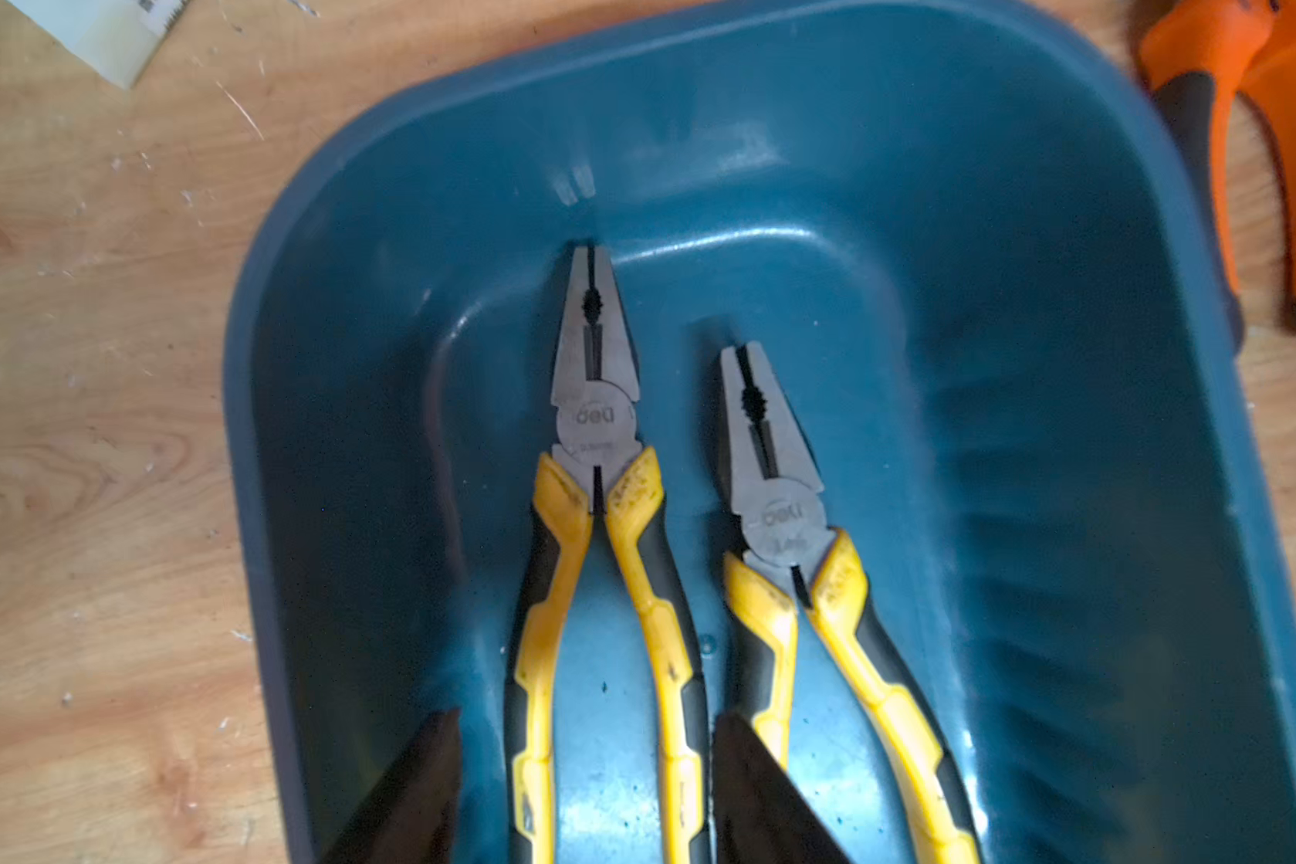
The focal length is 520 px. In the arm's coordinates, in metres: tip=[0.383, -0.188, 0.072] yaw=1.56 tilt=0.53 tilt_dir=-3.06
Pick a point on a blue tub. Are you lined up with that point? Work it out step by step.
Blue tub: pixel (884, 183)
Where the gripper would land: (585, 642)
Error right in the image ≈ 0.074 m
Error up in the image ≈ 0.110 m
Image right, in the arm's axes = (cos(yaw), sin(yaw)) = (cos(1.56), sin(1.56)) = (0.011, 1.000)
Image up, in the arm's axes = (-sin(yaw), cos(yaw)) = (-1.000, 0.011)
Move = error right * image right + error up * image up = 0.074 * (0.011, 1.000) + 0.110 * (-1.000, 0.011) = (-0.109, 0.075) m
New position = tip + move = (0.383, -0.188) + (-0.109, 0.075) = (0.274, -0.113) m
Distance to move = sqrt((-0.109)^2 + 0.075^2) = 0.132 m
Lined up (within 0.02 m)? 0.132 >= 0.02, so no
